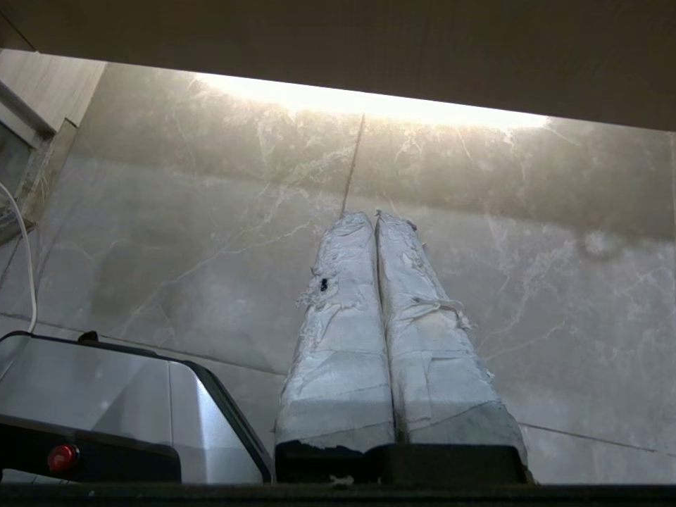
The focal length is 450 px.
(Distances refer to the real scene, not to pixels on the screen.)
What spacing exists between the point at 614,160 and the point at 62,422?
90.0 cm

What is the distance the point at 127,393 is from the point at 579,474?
23.45 inches

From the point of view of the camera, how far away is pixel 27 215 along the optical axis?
2.663ft

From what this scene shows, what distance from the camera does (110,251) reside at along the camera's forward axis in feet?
2.63

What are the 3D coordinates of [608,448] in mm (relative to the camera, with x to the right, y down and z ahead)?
(377, 271, 630)

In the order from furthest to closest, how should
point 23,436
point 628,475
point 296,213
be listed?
point 296,213 > point 628,475 > point 23,436

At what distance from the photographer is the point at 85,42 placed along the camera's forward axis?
652 millimetres

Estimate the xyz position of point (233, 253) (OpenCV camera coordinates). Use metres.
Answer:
(-0.178, 0.001, 0.784)

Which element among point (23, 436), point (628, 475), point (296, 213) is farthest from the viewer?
point (296, 213)

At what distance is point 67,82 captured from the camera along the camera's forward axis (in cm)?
84.6

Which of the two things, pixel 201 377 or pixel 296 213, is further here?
pixel 296 213

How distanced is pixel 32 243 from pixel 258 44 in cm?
56.0

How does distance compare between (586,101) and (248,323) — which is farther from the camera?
(248,323)

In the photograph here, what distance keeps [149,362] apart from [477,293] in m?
0.49

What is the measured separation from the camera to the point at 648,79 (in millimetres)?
528

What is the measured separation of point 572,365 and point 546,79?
1.336 feet

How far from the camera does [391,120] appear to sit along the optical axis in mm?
857

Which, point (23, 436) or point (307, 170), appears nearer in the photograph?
point (23, 436)

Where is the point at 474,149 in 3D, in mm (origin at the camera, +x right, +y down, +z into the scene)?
(247, -186, 822)

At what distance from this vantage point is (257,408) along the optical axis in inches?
27.22

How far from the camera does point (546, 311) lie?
707 mm

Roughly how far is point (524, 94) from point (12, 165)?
2.760ft

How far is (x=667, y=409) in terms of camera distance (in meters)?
0.64
